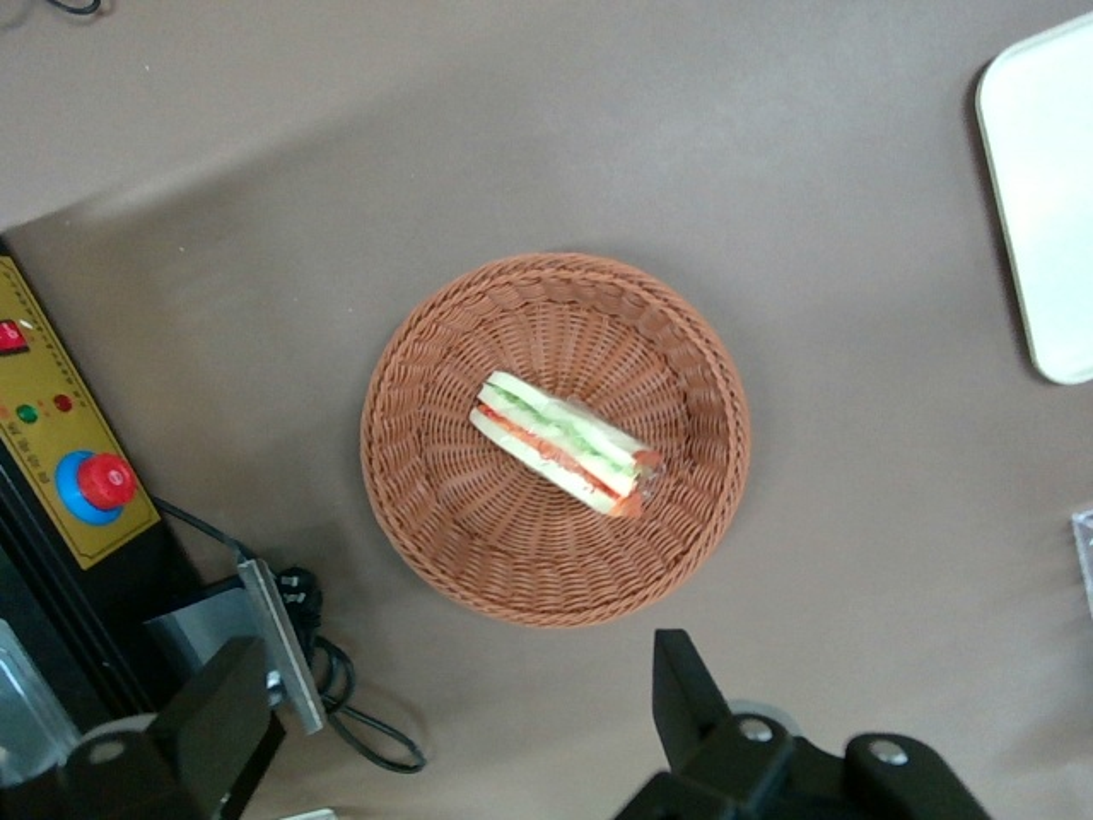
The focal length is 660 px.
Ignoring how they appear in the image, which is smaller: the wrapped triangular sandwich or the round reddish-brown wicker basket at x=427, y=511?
the wrapped triangular sandwich

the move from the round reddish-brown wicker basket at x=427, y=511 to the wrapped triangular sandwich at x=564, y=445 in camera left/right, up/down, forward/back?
11.0 cm right, 5.7 cm up, 7.7 cm back

